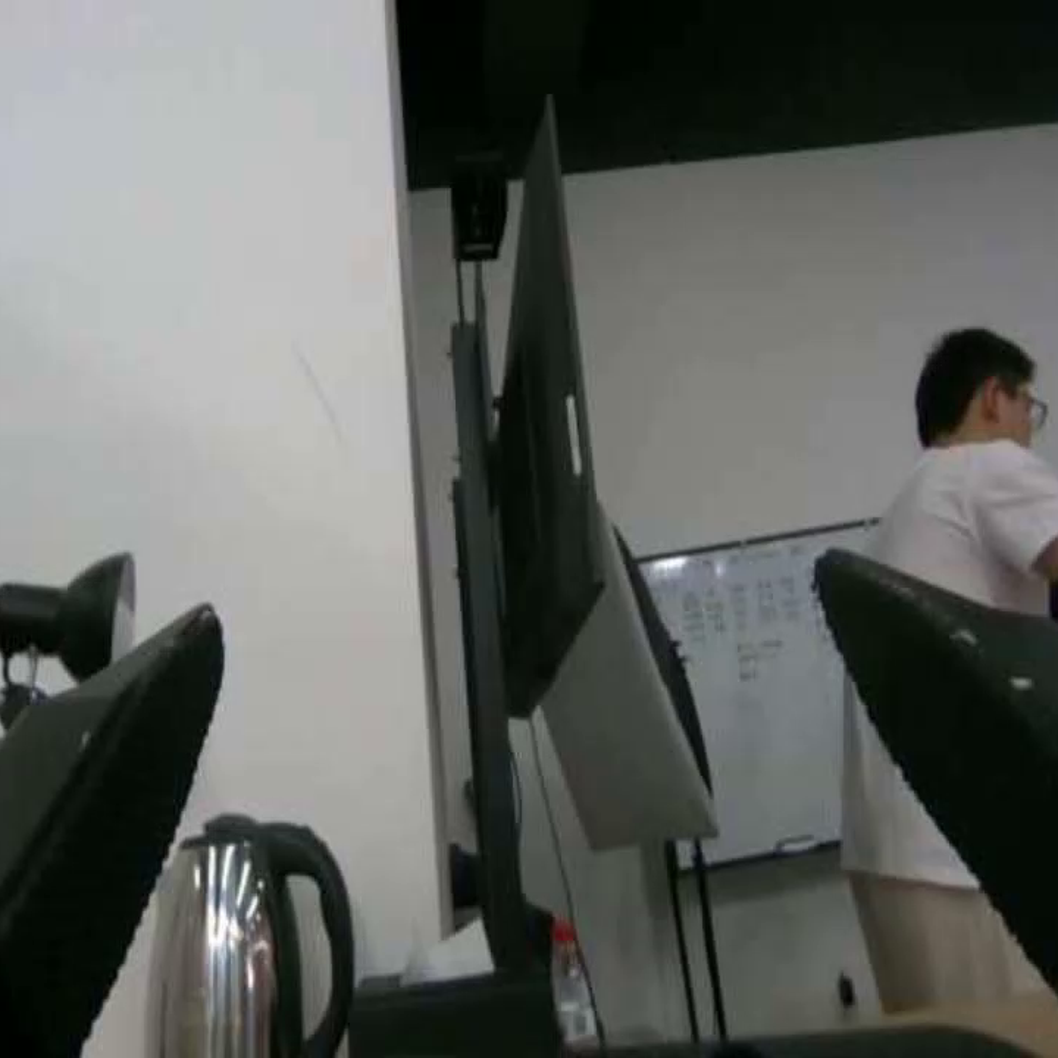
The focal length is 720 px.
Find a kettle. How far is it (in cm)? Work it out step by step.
Location: (228, 974)
Edge pixels: (155, 936), (351, 936)
Apparent span = 351 − 155 = 196 px
True span ≈ 19.8 cm
Depth = focal length × true span / apparent span = 720 × 19.8 / 196 = 72.7 cm
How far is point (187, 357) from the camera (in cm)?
101.8
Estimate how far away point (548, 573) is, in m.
1.010
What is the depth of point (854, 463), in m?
3.154
